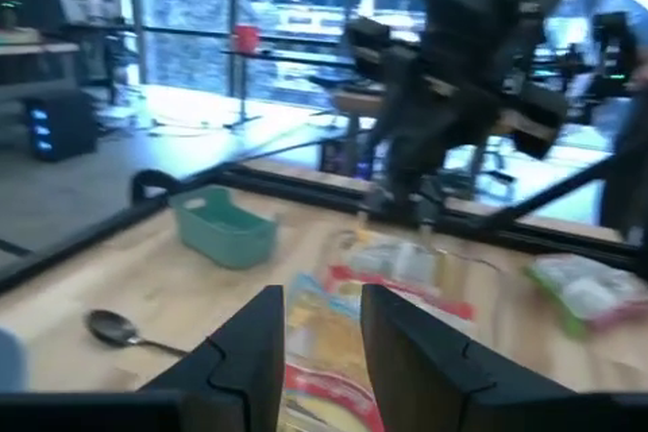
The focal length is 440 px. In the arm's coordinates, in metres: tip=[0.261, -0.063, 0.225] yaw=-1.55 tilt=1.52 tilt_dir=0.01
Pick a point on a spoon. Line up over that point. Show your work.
Spoon: pixel (114, 331)
Where the gripper would land: below the picture
Offset right in the picture ≈ -0.162 m
Offset up in the picture ≈ 0.261 m
Picture right, in the arm's axes = (cos(yaw), sin(yaw)) = (cos(-1.55), sin(-1.55)) = (0.021, -1.000)
Picture up, in the arm's axes = (-sin(yaw), cos(yaw)) = (1.000, 0.021)
Move = offset right × picture right + offset up × picture up = -0.162 × (0.021, -1.000) + 0.261 × (1.000, 0.021) = (0.258, 0.167) m
Target = tip + move = (0.261, -0.063) + (0.258, 0.167) = (0.519, 0.104) m
Length of the move = √(0.258² + 0.167²) = 0.307 m
Lined up already (within 0.02 m)? 0.307 ≥ 0.02, so no
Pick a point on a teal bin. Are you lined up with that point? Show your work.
Teal bin: pixel (227, 232)
Where the gripper would land: below the picture
Offset right in the picture ≈ -0.071 m
Offset up in the picture ≈ 0.409 m
Picture right, in the arm's axes = (cos(yaw), sin(yaw)) = (cos(-1.55), sin(-1.55)) = (0.021, -1.000)
Picture up, in the arm's axes = (-sin(yaw), cos(yaw)) = (1.000, 0.021)
Move = offset right × picture right + offset up × picture up = -0.071 × (0.021, -1.000) + 0.409 × (1.000, 0.021) = (0.408, 0.080) m
Target = tip + move = (0.261, -0.063) + (0.408, 0.080) = (0.669, 0.017) m
Length of the move = √(0.408² + 0.080²) = 0.416 m
Lined up (within 0.02 m)? 0.416 ≥ 0.02, so no
